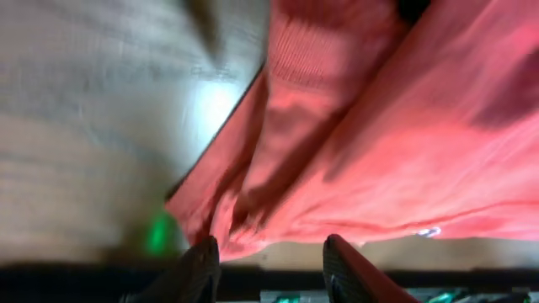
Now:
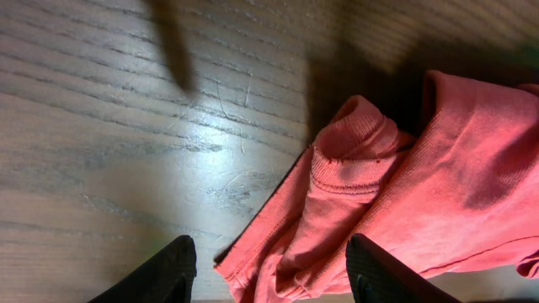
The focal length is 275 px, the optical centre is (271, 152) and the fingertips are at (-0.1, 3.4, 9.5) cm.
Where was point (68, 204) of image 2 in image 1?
[69, 135]
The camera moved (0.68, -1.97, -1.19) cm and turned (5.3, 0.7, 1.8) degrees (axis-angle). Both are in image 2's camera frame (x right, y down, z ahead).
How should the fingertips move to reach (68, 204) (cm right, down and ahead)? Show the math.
Match in image 1: (69, 135)
Lens distortion: small
With the camera's turn undone = (69, 135) rotated by (-5.3, -0.7, -1.8) degrees = (64, 167)
Parallax in y = 167 - 204 = -37 px
Pixels from centre = 167 - 152 = 15 px
Depth = (focal length * move down - pixels from centre * move ahead) / parallax = (275 * (-1.97) - 15 * (-1.19)) / (-37) = (-541.75 - (-17.85)) / (-37) = -523.9 / (-37) = 14.2 cm
Right of the camera = (x - centre x) * depth / focal length = (68 - 271) * 14.2 / 275 = -10.5 cm
Down from the camera = (y - centre y) * depth / focal length = (204 - 152) * 14.2 / 275 = 2.7 cm
From the fingertips = (right, down, depth) - fingertips = (-10.5, 2.7, 14.2) - (-0.1, 3.4, 9.5) = (-10.4, -0.7, 4.7) cm
Between the fingers? no
